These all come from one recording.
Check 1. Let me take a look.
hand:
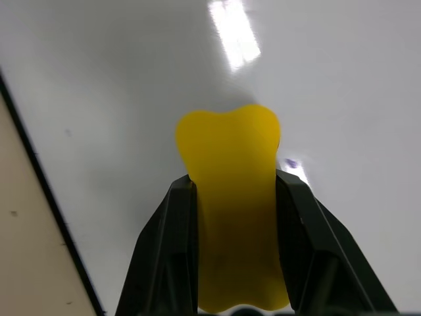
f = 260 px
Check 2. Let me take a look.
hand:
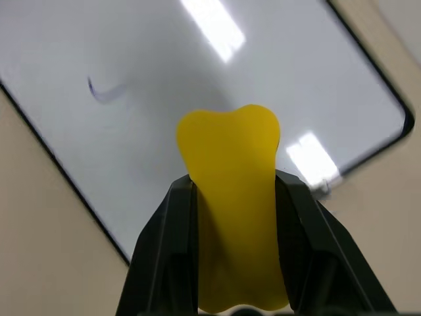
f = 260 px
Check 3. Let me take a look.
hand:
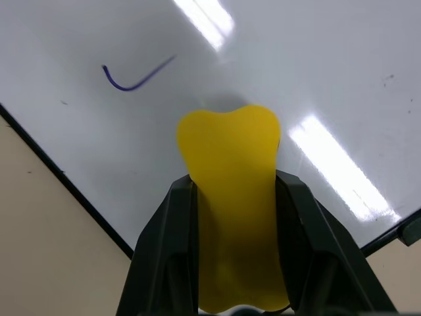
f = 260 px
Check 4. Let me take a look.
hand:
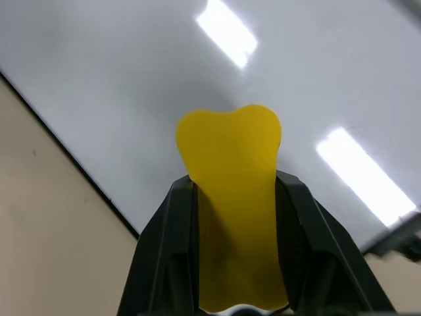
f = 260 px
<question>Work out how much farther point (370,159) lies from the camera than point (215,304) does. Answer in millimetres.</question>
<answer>About 37 mm.</answer>
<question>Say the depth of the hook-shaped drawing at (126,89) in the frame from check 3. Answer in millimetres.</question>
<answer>About 120 mm.</answer>
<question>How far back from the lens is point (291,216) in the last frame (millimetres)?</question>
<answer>About 71 mm.</answer>
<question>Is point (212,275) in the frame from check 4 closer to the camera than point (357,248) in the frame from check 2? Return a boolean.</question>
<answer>False</answer>
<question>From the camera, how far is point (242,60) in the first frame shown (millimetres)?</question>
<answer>About 104 mm.</answer>
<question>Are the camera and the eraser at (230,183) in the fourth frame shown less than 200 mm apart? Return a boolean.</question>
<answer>True</answer>
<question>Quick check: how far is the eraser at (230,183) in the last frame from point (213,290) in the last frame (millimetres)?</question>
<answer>About 35 mm.</answer>
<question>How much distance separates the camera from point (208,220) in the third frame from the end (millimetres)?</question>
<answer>About 82 mm.</answer>
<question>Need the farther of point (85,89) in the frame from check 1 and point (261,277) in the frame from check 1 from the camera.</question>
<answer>Point (85,89) in the frame from check 1.</answer>
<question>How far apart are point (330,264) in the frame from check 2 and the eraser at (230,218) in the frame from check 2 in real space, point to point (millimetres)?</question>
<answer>About 31 mm.</answer>
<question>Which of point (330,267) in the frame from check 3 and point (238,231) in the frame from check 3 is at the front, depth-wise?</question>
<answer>Point (330,267) in the frame from check 3.</answer>
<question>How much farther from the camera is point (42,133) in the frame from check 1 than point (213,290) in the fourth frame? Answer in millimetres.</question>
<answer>28 mm.</answer>
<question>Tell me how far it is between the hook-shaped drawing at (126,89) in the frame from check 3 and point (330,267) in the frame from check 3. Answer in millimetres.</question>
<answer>About 106 mm.</answer>
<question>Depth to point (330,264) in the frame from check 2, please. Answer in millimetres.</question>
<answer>About 61 mm.</answer>
